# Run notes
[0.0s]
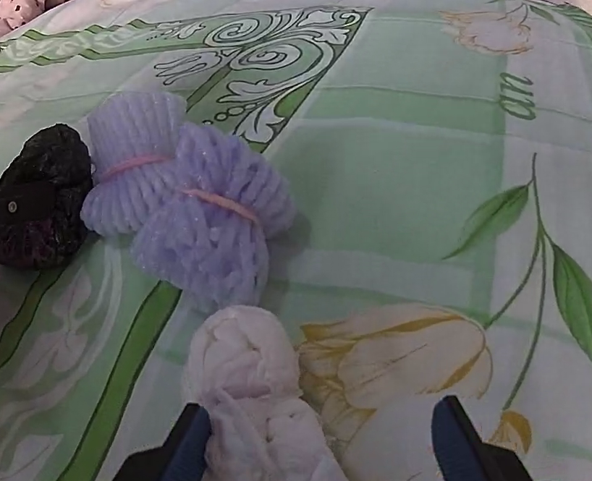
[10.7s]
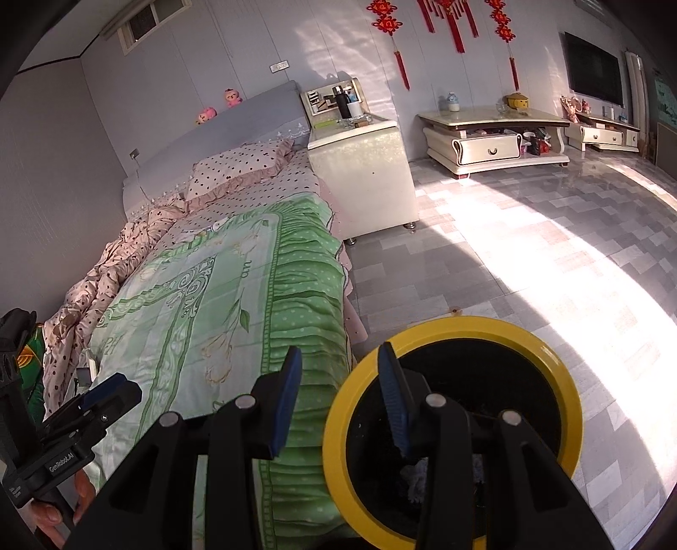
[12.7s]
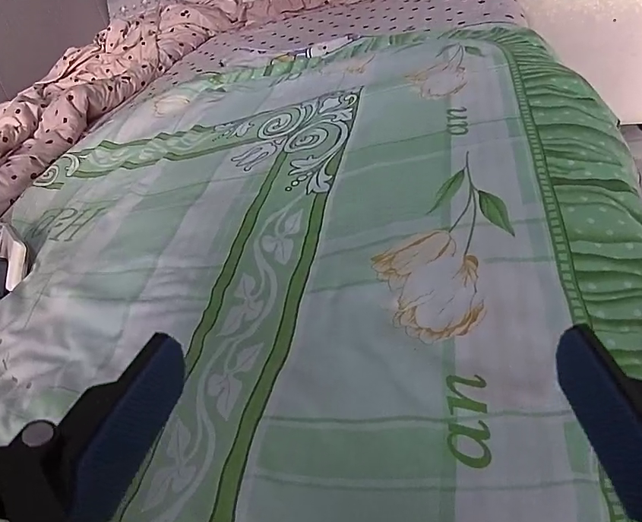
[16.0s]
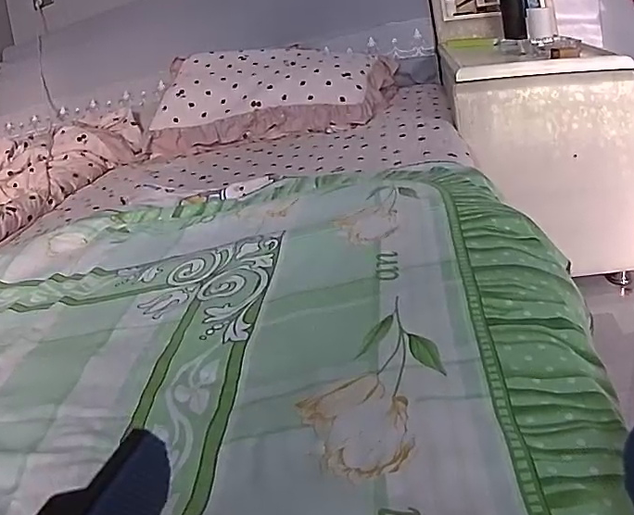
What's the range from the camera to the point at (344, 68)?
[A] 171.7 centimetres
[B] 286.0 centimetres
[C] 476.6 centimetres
A
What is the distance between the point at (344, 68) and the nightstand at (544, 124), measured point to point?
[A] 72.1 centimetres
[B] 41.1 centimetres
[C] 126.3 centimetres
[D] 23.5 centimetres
A
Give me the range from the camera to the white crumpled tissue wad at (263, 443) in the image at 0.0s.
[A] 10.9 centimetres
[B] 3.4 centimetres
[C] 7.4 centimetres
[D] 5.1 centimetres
A
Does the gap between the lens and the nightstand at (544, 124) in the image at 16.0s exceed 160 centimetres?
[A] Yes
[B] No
B
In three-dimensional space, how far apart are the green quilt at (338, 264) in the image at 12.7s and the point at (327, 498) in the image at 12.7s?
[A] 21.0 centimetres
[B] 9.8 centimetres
A
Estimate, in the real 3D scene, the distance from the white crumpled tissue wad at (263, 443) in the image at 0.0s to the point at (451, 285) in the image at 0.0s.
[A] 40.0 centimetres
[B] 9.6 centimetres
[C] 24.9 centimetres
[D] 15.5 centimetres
B
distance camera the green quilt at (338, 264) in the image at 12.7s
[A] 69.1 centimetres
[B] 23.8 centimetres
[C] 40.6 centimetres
C
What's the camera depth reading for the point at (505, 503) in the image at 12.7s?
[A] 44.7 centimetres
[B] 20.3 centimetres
B
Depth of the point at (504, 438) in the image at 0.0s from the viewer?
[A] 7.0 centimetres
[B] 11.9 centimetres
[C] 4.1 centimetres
B
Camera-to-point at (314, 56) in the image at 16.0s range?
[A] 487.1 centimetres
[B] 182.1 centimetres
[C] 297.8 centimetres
B
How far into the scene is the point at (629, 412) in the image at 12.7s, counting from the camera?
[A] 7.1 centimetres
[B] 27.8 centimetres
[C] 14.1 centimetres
A
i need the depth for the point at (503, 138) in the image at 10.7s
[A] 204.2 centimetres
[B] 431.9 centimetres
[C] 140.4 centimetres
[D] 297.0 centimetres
C
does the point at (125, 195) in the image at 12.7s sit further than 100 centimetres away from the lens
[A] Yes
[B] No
B
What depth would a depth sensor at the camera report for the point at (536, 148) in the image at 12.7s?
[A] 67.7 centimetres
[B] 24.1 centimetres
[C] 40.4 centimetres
C
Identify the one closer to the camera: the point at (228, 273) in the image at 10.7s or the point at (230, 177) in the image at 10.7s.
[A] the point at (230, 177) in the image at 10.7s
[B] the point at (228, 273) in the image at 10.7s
B
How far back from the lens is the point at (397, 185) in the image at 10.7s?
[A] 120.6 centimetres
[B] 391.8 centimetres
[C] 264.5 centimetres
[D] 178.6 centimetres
A
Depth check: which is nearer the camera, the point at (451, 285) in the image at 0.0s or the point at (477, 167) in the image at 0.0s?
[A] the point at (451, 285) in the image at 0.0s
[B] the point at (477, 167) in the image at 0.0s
A
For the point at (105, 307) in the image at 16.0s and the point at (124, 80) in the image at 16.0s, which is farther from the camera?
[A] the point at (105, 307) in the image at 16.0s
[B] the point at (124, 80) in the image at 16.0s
B
